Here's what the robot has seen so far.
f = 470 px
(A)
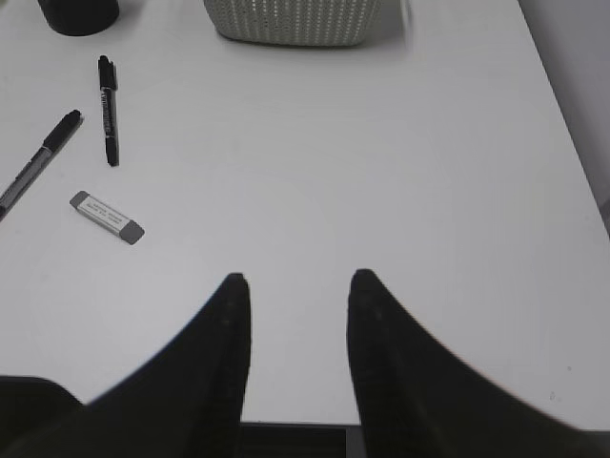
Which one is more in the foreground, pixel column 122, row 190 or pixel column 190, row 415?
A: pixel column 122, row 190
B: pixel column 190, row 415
B

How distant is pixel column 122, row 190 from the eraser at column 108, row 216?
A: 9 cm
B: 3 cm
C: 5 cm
B

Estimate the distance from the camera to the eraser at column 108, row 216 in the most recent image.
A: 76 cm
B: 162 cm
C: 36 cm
C

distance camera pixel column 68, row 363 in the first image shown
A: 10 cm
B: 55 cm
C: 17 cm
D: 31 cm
D

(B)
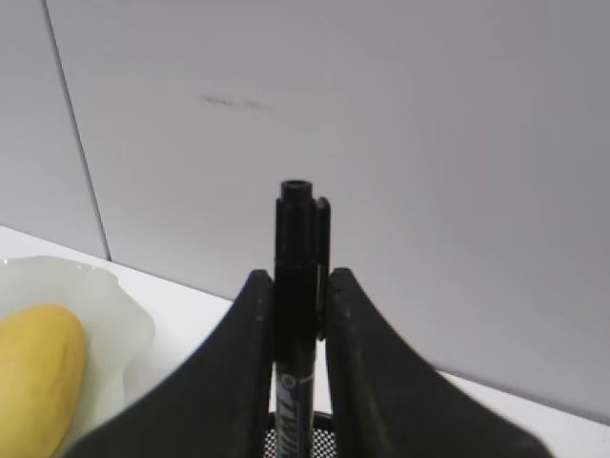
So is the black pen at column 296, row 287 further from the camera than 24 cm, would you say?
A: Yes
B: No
B

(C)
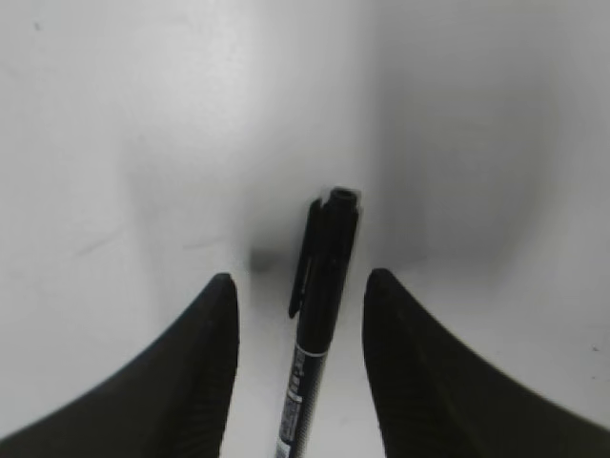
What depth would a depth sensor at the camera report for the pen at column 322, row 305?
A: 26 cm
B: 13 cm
B

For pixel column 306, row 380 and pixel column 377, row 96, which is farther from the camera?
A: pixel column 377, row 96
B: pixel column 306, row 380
B

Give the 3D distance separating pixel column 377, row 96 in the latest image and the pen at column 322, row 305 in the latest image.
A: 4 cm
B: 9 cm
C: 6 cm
C

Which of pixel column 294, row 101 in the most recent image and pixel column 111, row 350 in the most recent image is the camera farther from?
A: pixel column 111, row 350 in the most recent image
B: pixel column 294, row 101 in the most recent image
A

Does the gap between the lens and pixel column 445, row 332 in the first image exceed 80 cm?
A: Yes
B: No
B

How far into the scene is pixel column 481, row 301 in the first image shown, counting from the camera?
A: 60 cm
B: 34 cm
B

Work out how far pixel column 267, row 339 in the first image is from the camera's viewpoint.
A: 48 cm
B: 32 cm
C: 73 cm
B

